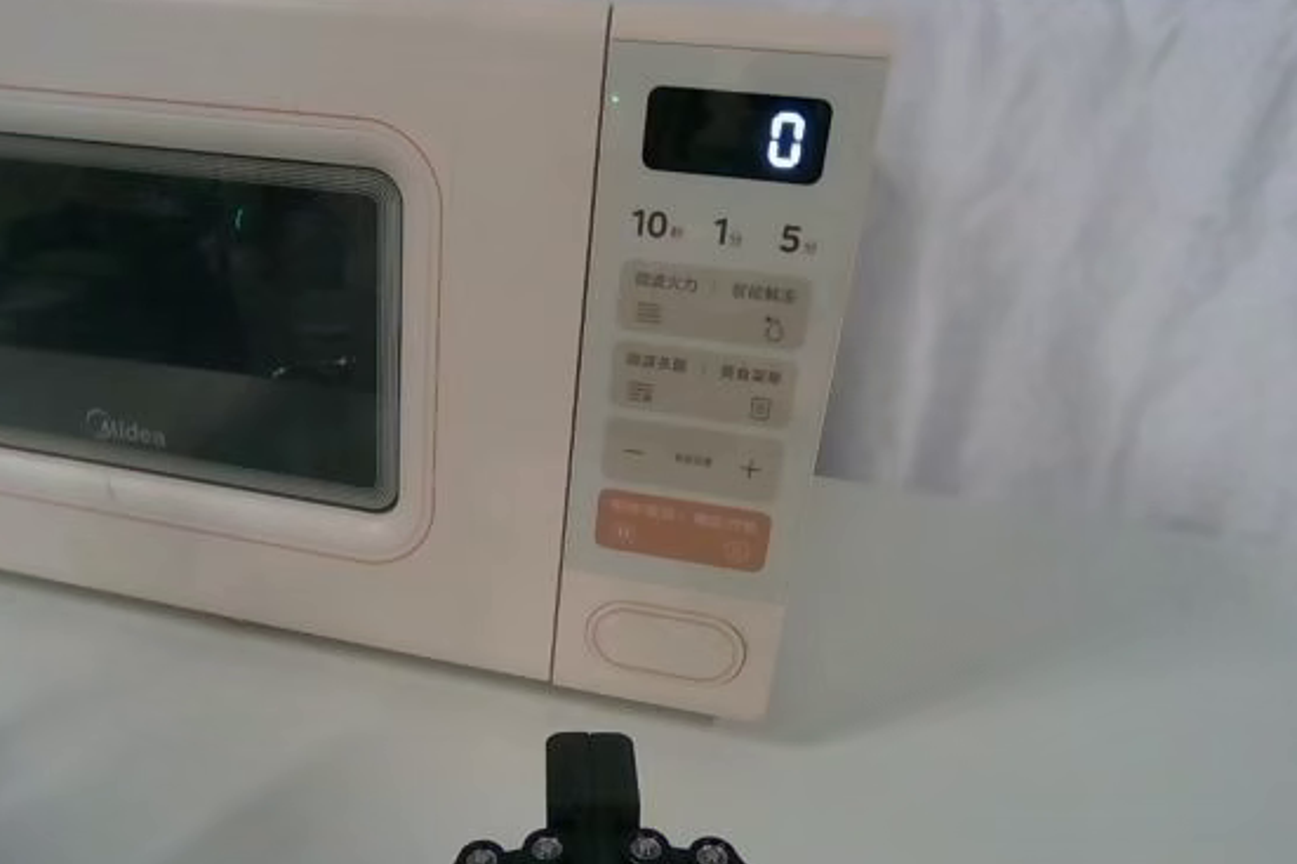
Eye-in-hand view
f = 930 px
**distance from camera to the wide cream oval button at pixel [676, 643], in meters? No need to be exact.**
0.34 m or so.

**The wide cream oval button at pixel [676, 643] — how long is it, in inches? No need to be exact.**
Estimated 2 in.

